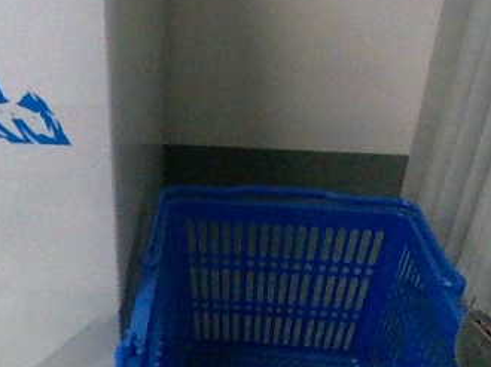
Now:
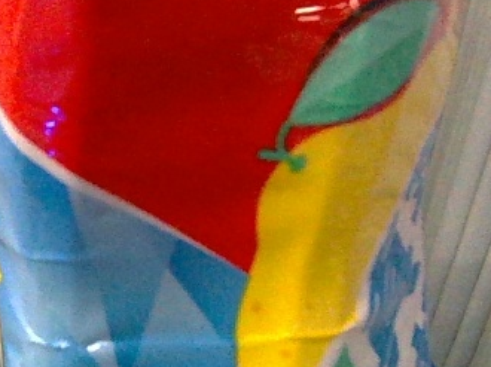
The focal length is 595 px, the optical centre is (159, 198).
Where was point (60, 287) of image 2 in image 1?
out of view
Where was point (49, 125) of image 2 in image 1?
out of view
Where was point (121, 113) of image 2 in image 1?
out of view
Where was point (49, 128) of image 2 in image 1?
out of view
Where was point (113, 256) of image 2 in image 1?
out of view
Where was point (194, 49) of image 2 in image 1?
out of view
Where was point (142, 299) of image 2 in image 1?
out of view
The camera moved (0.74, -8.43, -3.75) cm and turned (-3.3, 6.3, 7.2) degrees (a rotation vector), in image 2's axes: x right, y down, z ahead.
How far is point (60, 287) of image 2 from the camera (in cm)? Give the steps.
Same point in image 1: out of view, so can't triangulate
Estimated depth ~ 6.1 cm
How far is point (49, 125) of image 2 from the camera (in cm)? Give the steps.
Same point in image 1: out of view, so can't triangulate
Estimated depth ~ 5.5 cm
